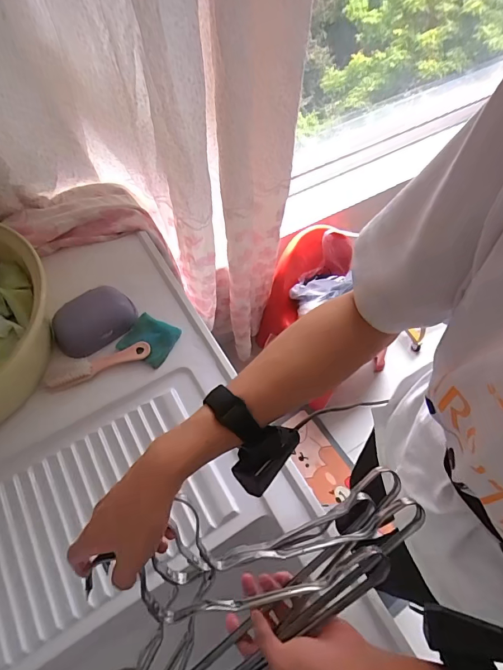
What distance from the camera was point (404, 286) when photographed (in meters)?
0.336

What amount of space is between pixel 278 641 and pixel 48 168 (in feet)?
2.527

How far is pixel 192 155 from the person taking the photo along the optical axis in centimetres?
70.3

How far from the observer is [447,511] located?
43.0 centimetres

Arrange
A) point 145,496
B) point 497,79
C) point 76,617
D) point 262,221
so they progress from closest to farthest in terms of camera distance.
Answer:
point 145,496, point 76,617, point 262,221, point 497,79

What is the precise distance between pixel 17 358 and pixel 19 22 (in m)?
0.507

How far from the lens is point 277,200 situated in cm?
94.6

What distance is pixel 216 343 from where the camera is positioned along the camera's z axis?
2.078 ft

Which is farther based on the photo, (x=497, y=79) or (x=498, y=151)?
(x=497, y=79)

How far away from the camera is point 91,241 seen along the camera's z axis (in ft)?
2.468

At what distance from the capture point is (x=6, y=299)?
544mm

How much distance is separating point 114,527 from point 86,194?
0.668 m

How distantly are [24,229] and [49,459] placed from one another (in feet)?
1.337

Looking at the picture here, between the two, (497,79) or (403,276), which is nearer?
(403,276)

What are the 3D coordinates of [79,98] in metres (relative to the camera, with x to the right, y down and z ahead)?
(-0.300, -0.412, 0.671)

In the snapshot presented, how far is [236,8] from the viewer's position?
55.0 centimetres

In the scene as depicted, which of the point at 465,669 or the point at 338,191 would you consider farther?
the point at 338,191

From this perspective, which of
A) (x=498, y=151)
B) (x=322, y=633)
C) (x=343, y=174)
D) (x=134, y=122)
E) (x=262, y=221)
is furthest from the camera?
(x=343, y=174)

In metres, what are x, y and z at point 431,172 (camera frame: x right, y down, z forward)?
(0.140, -0.127, 0.303)

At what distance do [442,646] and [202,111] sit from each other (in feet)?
2.515

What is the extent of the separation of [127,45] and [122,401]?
0.542 m

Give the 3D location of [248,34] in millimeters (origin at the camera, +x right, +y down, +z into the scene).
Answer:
(-4, -461, 592)

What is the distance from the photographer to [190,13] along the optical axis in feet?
1.731
